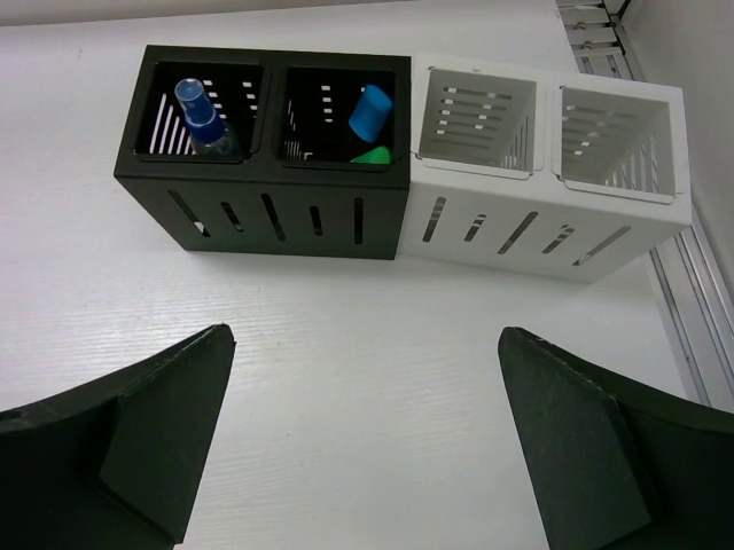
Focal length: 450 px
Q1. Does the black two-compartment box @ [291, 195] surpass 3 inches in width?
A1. Yes

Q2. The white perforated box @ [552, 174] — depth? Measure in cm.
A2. 28.7 centimeters

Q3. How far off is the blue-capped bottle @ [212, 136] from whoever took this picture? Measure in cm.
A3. 30.2 centimeters

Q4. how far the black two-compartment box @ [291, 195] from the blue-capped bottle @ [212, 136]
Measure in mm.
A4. 68 millimeters

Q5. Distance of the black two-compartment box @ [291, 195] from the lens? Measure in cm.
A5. 29.7 centimeters

